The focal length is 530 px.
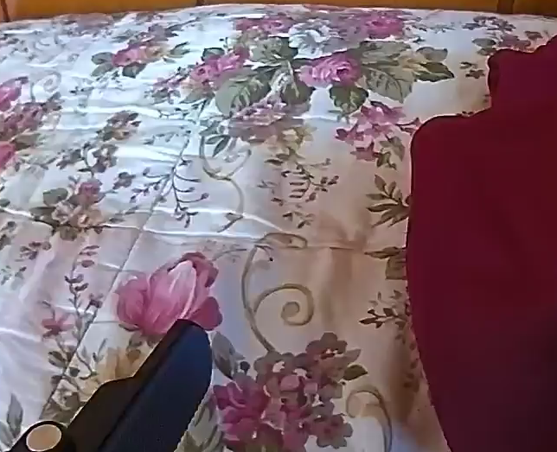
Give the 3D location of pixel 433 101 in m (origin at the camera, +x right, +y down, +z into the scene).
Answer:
(0.113, -0.092, 0.374)

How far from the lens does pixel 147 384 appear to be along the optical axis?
95 millimetres

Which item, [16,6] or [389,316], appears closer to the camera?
[389,316]

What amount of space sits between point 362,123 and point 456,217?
8.88 inches

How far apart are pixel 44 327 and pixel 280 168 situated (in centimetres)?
17.6

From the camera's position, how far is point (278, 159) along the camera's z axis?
350 mm

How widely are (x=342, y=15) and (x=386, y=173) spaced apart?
255mm

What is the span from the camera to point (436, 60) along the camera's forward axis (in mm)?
413

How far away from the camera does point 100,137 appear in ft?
1.317

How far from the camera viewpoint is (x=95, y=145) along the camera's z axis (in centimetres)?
39.1

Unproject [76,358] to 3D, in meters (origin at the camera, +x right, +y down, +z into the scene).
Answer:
(-0.101, 0.063, 0.243)

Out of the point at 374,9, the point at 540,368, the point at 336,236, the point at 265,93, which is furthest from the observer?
the point at 374,9

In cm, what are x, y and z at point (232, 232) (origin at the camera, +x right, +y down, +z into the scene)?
(-2.6, 0.4, 29.8)

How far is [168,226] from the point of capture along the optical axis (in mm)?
311

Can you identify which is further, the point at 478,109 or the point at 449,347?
the point at 478,109

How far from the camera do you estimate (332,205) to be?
30.8 cm

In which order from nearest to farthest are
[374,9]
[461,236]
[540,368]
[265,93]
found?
[540,368], [461,236], [265,93], [374,9]

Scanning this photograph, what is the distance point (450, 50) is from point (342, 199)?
8.08 inches

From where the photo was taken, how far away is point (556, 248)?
12.6 centimetres

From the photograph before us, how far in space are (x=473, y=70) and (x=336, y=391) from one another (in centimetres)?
29.5

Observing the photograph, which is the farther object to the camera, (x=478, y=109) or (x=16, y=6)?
(x=16, y=6)

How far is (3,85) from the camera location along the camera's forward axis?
1.656 ft

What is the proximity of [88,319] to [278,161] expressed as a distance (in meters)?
0.160
